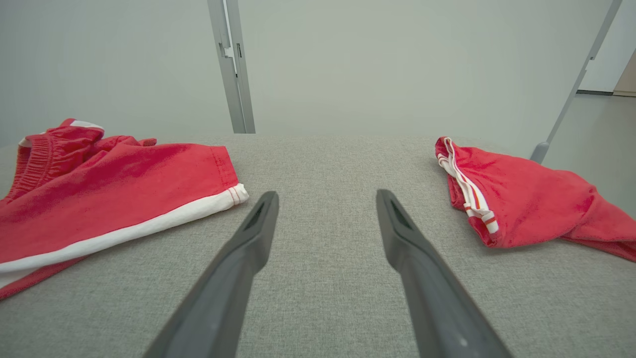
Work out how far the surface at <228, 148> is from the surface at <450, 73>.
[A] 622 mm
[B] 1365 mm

[A] 622 mm

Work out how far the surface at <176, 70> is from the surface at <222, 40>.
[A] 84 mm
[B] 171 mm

[B] 171 mm

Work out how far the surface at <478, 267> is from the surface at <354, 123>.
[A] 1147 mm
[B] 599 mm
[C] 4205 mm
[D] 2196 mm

[B] 599 mm

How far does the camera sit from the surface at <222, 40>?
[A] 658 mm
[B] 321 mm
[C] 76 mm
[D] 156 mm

[A] 658 mm

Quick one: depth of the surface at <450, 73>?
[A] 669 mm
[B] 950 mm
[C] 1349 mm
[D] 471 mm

[A] 669 mm

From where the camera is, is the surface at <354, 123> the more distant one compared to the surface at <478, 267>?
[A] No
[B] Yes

[B] Yes

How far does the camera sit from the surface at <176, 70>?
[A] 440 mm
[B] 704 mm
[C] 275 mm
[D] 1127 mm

[B] 704 mm

